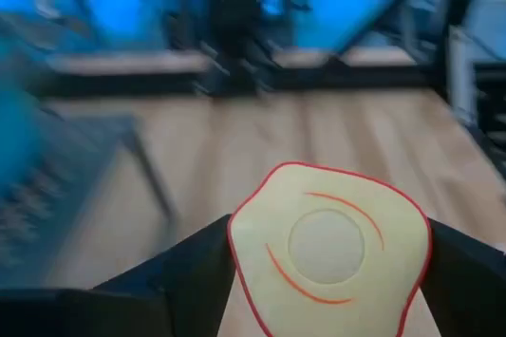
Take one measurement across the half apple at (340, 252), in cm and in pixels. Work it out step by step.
Physical size ~ 5.6 cm
Edge pixels: (233, 252), (429, 252)
Size in the image = 429 - 233 = 196 px
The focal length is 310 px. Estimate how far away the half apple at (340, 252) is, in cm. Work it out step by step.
Distance from the camera = focal length * physical size / size in the image = 310 * 5.6 / 196 = 8.9 cm
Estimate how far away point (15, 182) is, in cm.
18.9
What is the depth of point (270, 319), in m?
0.080
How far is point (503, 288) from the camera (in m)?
0.062
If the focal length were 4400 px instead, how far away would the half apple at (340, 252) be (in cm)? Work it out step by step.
Distance from the camera = focal length * physical size / size in the image = 4400 * 5.6 / 196 = 125.7 cm
